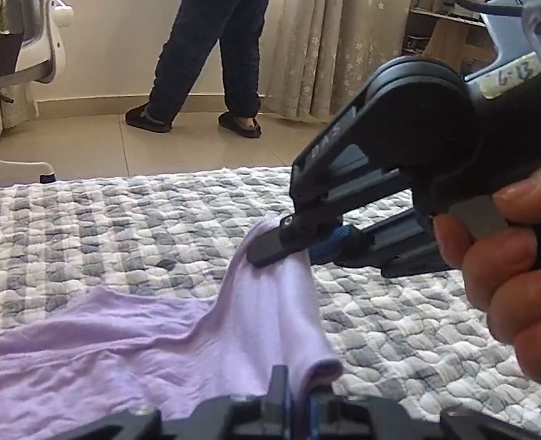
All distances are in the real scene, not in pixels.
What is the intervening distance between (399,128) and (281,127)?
2.16 m

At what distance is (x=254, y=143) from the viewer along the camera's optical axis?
2.01 metres

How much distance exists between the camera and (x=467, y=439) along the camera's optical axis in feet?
0.24

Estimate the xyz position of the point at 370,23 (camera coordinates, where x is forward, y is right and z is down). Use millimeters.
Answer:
(2237, 502, -1030)

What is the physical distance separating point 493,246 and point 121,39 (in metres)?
2.32

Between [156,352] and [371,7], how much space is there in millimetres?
2342

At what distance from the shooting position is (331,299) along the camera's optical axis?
335mm

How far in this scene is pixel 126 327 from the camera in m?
0.27

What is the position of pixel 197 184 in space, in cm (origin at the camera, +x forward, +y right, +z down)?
(49.7, -7.8, -3.9)

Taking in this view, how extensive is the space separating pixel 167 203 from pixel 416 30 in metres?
2.33

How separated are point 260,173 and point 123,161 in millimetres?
1259

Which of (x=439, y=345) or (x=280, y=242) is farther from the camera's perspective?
(x=439, y=345)

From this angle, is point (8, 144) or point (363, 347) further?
point (8, 144)

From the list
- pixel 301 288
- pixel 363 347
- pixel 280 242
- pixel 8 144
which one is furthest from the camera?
pixel 8 144

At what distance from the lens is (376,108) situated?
0.17 meters

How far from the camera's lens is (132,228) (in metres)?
0.40

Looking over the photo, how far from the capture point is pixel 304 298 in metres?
0.19

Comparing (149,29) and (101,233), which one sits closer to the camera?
(101,233)

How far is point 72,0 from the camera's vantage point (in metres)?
1.94

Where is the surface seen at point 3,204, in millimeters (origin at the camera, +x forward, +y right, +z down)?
(420, -272, -22)

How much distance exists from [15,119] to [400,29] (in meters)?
1.97

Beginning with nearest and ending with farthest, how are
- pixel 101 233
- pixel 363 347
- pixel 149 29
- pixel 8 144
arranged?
pixel 363 347 → pixel 101 233 → pixel 8 144 → pixel 149 29

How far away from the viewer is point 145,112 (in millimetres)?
2011
